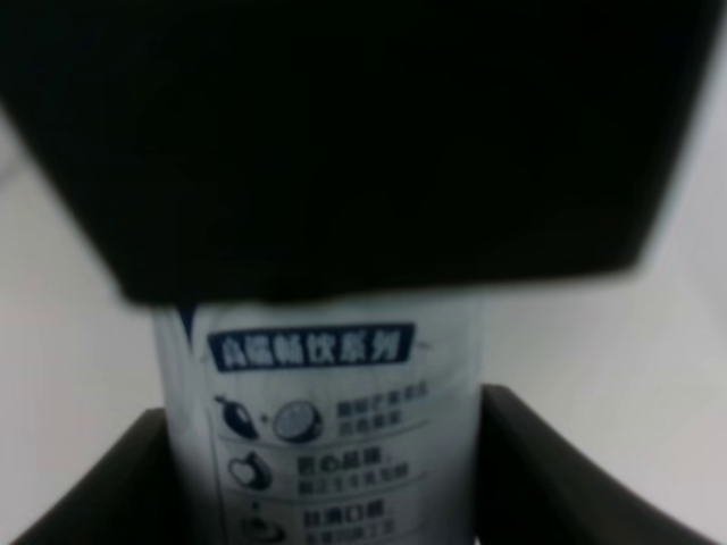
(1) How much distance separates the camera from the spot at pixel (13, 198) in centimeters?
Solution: 23.3
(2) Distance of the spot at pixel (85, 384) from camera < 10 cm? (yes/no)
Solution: no
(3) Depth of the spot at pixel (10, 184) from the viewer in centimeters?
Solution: 23.4
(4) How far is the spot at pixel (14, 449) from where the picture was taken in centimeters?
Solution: 22.0
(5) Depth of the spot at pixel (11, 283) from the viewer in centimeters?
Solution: 22.9
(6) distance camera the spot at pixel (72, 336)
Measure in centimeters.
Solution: 22.8
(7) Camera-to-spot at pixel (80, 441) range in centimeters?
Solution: 22.1
